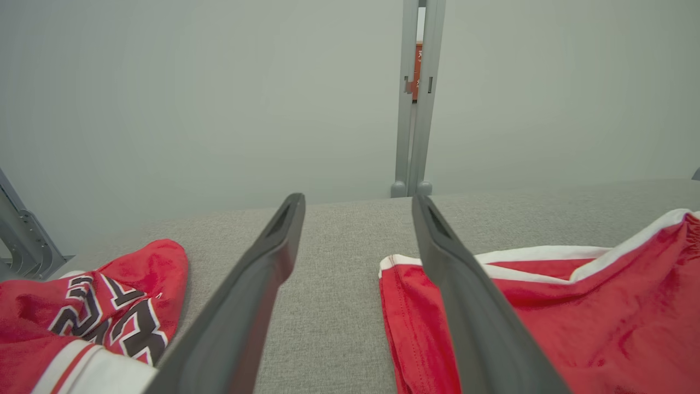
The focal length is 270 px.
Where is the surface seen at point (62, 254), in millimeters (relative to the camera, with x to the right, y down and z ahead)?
(-832, 191, 725)

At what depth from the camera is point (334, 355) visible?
194mm

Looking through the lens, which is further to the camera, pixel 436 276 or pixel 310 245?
pixel 310 245

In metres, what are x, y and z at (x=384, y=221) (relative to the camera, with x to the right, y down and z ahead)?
(0.044, 0.043, 0.342)

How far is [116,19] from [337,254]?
0.619m

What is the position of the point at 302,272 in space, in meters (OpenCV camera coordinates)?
(-0.048, 0.084, 0.265)

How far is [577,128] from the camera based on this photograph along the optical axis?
0.657m

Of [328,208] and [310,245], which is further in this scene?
[328,208]

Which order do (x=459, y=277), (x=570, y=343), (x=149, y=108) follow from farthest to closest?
(x=149, y=108) > (x=570, y=343) > (x=459, y=277)

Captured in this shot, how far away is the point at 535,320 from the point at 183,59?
68.4 centimetres

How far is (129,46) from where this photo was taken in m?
0.508

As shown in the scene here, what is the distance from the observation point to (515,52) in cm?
56.3

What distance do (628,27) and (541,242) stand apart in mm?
630

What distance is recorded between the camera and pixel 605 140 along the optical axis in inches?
26.72

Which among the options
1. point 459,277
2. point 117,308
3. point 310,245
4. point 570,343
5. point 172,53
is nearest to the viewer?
point 459,277

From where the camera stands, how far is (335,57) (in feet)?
1.806

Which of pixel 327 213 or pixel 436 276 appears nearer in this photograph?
pixel 436 276

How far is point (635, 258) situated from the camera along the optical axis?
0.690 ft

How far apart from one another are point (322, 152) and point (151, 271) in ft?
1.471

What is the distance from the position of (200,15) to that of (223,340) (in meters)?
0.627

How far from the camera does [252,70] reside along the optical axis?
21.65 inches

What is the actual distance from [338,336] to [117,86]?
67.0 centimetres

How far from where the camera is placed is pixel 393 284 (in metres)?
0.229
